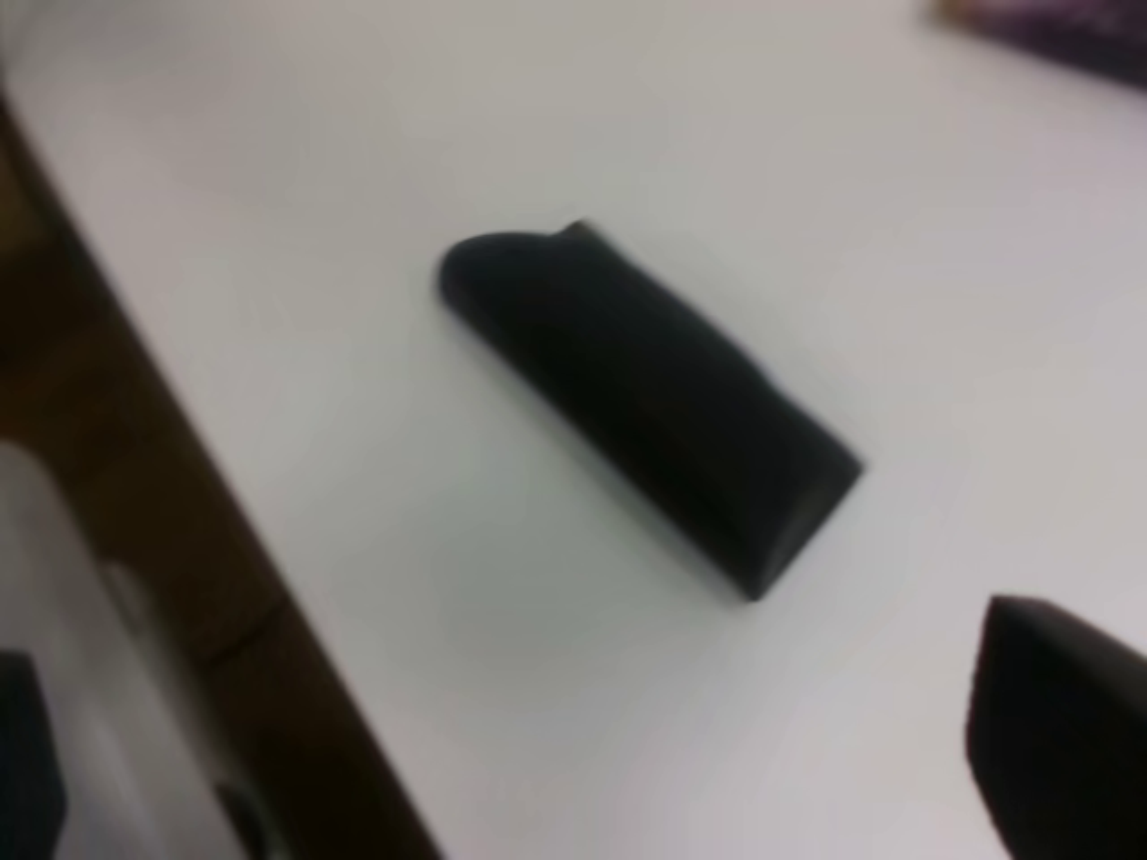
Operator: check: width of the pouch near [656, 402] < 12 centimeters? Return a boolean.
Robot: true
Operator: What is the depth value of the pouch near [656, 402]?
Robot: about 37.4 centimeters
